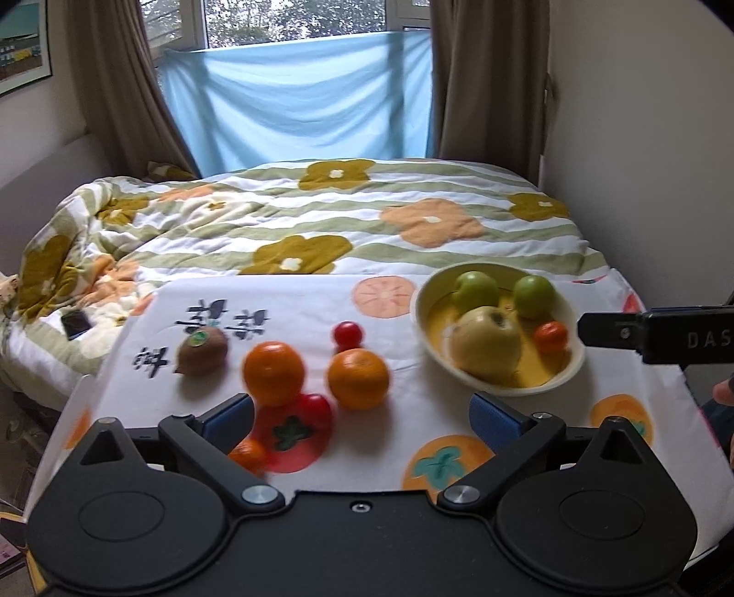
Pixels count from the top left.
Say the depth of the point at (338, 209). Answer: about 100.1 cm
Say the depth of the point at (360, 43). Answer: about 117.8 cm
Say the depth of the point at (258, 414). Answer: about 31.1 cm
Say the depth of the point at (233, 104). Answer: about 134.6 cm
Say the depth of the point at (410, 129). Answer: about 147.6 cm
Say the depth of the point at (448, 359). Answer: about 34.4 cm
